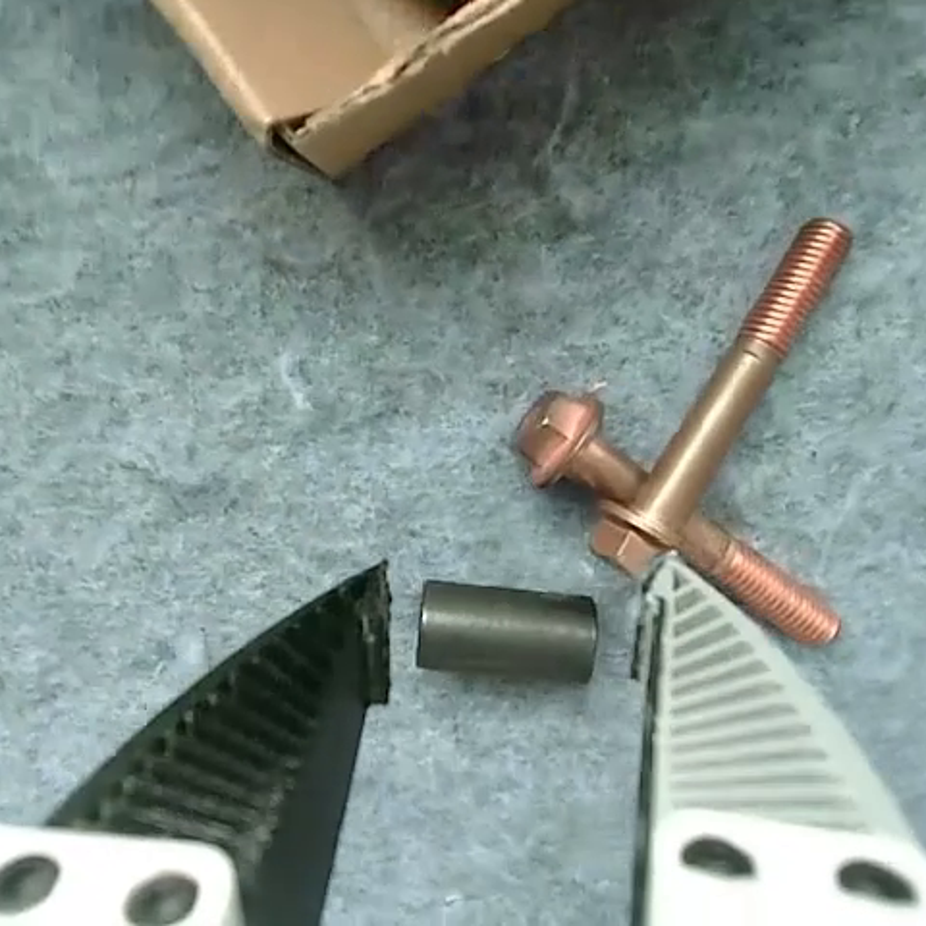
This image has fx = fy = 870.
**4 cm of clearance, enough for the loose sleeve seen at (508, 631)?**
Yes.

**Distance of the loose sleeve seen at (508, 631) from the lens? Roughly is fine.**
0.17 m.

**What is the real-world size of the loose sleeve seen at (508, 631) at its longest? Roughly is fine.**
0.03 m.

